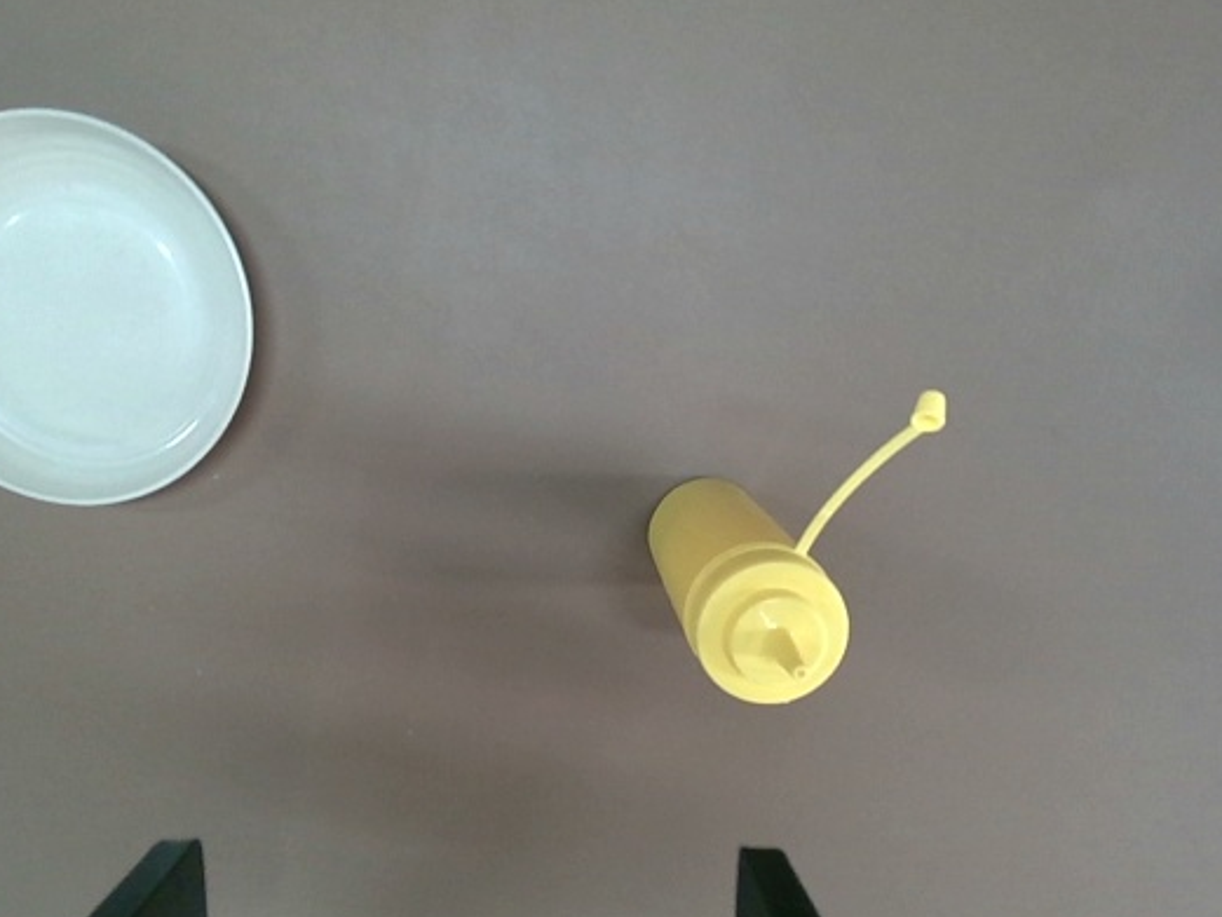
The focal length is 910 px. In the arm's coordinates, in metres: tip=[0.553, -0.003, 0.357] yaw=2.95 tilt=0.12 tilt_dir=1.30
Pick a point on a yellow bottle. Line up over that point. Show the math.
Yellow bottle: at (763, 617)
Going straight down, the gripper lands at: (518, 495)
Offset right in the picture ≈ 0.100 m
Offset up in the picture ≈ -0.019 m
Picture right, in the arm's axes = (cos(yaw), sin(yaw)) = (cos(2.95), sin(2.95)) = (-0.982, 0.190)
Picture up, in the arm's axes = (-sin(yaw), cos(yaw)) = (-0.190, -0.982)
Move = offset right × picture right + offset up × picture up = 0.100 × (-0.982, 0.190) + (-0.019) × (-0.190, -0.982) = (-0.095, 0.038) m
New position = tip + move = (0.553, -0.003) + (-0.095, 0.038) = (0.458, 0.035) m
Distance to move = √((-0.095)² + 0.038²) = 0.102 m
Lined up already (within 0.02 m)? 0.102 ≥ 0.02, so no
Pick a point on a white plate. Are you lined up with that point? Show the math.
White plate: at (59, 299)
Going straight down, the gripper lands at: (518, 495)
Offset right in the picture ≈ -0.244 m
Offset up in the picture ≈ 0.113 m
Picture right, in the arm's axes = (cos(yaw), sin(yaw)) = (cos(2.95), sin(2.95)) = (-0.982, 0.190)
Picture up, in the arm's axes = (-sin(yaw), cos(yaw)) = (-0.190, -0.982)
Move = offset right × picture right + offset up × picture up = -0.244 × (-0.982, 0.190) + 0.113 × (-0.190, -0.982) = (0.218, -0.157) m
New position = tip + move = (0.553, -0.003) + (0.218, -0.157) = (0.771, -0.160) m
Distance to move = √(0.218² + (-0.157)²) = 0.269 m
Lined up (within 0.02 m)? 0.269 ≥ 0.02, so no
